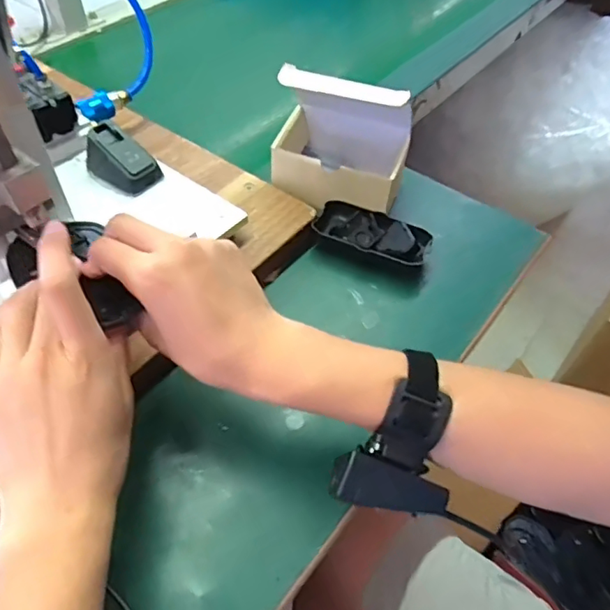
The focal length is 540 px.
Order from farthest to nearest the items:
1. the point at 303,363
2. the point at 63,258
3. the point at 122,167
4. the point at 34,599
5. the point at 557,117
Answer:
the point at 557,117
the point at 122,167
the point at 303,363
the point at 63,258
the point at 34,599

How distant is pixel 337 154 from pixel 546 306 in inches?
37.52

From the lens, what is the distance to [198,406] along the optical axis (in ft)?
1.359

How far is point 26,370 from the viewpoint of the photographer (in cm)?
29.4

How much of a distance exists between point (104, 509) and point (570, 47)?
1.280 metres

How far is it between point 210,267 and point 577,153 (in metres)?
0.982

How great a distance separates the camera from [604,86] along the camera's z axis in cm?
117.4

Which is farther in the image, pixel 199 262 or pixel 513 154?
pixel 513 154

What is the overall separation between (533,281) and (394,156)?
2.894 feet

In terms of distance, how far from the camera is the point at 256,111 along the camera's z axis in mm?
1054

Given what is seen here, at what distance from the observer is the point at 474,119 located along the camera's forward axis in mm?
1176

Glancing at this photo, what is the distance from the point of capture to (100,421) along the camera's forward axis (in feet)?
0.991

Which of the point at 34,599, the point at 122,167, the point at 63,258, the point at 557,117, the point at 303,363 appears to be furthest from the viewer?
the point at 557,117

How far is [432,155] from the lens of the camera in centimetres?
118.8

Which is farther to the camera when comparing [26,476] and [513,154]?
[513,154]

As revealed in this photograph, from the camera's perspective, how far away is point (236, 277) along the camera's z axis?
1.119 feet

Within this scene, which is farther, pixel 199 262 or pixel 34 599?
pixel 199 262

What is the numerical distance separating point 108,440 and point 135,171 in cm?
26.8

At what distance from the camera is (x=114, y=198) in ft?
1.613

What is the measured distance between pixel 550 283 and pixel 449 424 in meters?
1.137

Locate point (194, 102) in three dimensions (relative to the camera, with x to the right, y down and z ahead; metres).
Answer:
(-0.207, -0.380, 1.022)

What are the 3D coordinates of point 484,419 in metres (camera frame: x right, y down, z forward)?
(0.106, 0.068, 0.317)

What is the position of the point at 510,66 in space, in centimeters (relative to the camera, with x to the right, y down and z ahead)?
(43.6, -50.6, 114.5)
